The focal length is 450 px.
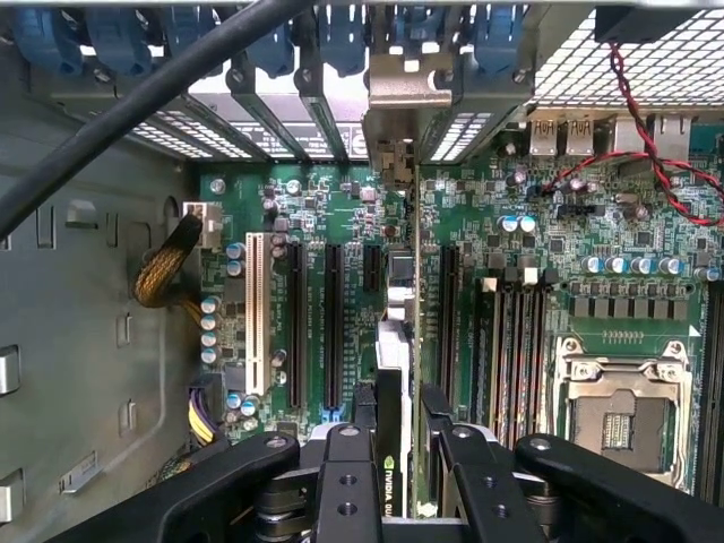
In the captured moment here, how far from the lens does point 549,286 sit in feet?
0.729

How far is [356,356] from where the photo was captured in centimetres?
24.4

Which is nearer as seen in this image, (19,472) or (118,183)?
(19,472)

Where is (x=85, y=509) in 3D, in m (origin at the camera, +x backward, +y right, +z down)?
(-0.163, -0.102, 0.087)

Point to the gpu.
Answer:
(395,362)

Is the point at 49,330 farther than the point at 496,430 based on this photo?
No

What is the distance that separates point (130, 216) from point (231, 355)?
0.093 metres

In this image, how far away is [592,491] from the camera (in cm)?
8.7

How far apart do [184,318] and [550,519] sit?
0.669 ft

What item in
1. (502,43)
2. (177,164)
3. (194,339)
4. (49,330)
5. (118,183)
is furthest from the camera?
(194,339)

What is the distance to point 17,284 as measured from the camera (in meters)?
0.131

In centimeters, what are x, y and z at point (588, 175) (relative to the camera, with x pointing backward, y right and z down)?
(-23.0, 11.8, -5.2)

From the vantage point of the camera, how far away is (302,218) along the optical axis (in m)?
0.239

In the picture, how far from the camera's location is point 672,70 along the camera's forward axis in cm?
15.5

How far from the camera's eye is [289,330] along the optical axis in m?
0.242

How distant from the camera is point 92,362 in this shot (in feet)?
0.545

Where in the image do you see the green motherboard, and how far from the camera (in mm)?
(475, 226), 237 mm

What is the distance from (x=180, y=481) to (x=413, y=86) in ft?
0.374

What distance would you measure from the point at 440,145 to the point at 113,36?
0.396 ft
